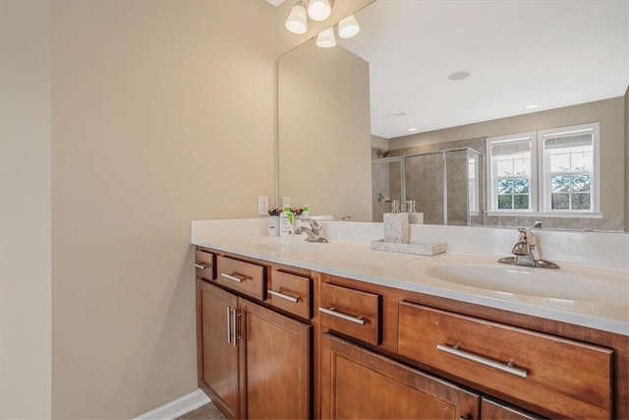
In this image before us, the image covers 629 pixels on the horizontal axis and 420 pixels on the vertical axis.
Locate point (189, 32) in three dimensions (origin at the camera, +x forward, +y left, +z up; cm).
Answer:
(161, 67, 94)

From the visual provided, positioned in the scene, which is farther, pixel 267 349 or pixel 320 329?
pixel 267 349

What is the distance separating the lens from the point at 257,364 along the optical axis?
118 centimetres

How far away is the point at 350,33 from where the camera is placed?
1612 millimetres

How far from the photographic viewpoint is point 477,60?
3.89 ft

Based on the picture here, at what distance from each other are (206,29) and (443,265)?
1.70 m

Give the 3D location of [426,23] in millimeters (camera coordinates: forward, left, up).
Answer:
(1346, -497, 832)

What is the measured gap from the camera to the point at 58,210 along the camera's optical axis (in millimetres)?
1229

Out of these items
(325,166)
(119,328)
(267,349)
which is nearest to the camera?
(267,349)

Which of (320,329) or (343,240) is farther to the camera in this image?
(343,240)

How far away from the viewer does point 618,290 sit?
709 mm

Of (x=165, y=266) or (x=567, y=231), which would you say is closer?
(x=567, y=231)

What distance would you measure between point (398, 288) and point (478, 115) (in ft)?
2.73

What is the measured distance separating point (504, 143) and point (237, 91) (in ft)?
4.69

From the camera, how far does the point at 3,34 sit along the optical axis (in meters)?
1.21

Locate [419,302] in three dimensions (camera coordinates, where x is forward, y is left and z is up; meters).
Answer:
(0.72, -0.25, -0.22)

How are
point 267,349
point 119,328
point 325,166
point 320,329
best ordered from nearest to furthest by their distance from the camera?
point 320,329 < point 267,349 < point 119,328 < point 325,166

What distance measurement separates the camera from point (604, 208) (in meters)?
0.95

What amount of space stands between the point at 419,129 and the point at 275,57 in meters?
1.19

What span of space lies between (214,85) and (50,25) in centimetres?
70

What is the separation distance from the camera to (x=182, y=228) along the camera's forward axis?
158 cm

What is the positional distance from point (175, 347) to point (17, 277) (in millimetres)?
736

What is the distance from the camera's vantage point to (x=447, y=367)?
0.66m
